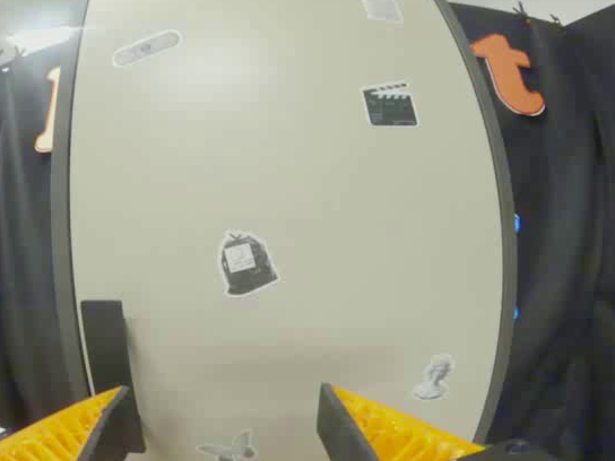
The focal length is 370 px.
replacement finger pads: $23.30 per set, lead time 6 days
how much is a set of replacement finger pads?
$23.30 per set
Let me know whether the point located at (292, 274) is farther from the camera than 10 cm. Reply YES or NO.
YES
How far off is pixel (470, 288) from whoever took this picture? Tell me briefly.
Pixel (470, 288) sits about 28.4 cm away.
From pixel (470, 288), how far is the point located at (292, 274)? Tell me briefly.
It comes to 15.0 cm.
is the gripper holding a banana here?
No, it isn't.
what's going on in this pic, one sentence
A gripper with orange finger pads faces a light-coloured panel dotted with grey and black stickers, with dark curtains and orange letters on either side.
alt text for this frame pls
A pale panel with a dark frame and scattered stickers, seen between two orange-padded gripper fingers.
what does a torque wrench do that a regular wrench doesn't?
It lets you tighten a fastener to a specific torque.
